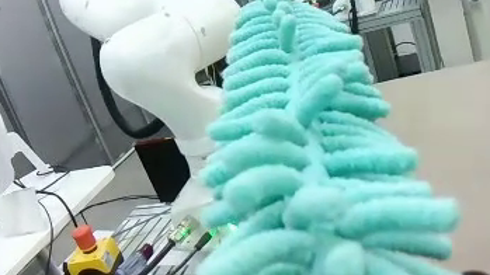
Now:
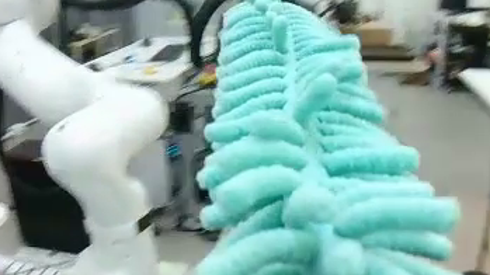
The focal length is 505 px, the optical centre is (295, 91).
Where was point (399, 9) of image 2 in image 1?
out of view
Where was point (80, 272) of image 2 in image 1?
[184, 204]
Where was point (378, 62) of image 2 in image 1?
out of view
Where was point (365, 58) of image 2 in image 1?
out of view
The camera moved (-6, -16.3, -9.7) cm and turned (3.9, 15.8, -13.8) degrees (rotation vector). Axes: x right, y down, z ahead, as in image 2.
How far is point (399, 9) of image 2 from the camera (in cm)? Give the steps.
In image 1: out of view, so can't triangulate
Depth by eye ≈ 594.8 cm
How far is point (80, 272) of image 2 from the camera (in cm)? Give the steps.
In image 1: (184, 204)
Lens distortion: too large to triangulate
Depth by eye ≈ 82.4 cm
